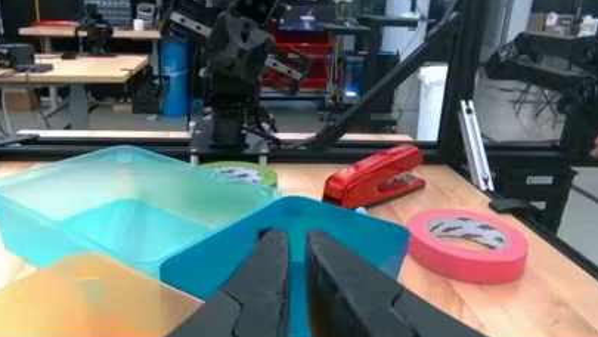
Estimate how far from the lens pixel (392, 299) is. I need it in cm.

7 centimeters, roughly.

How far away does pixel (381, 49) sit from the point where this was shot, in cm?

Maybe 382 centimeters.

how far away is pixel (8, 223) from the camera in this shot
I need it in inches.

I'd say 17 inches.

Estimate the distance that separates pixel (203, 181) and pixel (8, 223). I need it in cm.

I'd say 20 centimeters.

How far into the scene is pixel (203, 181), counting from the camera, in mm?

Looks like 518 millimeters.

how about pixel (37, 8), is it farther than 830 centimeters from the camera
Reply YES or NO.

NO

